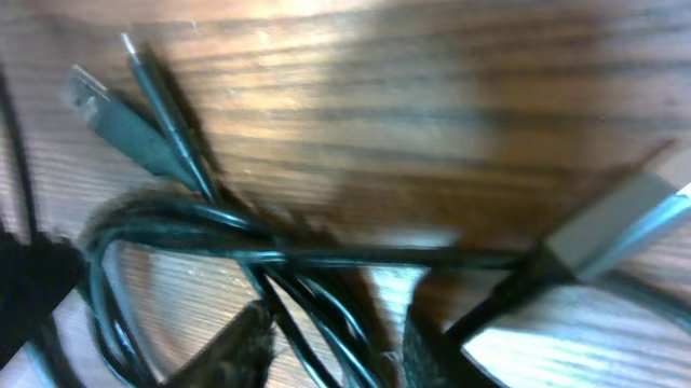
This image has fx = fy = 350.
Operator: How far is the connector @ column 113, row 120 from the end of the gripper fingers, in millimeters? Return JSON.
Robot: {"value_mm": 89}
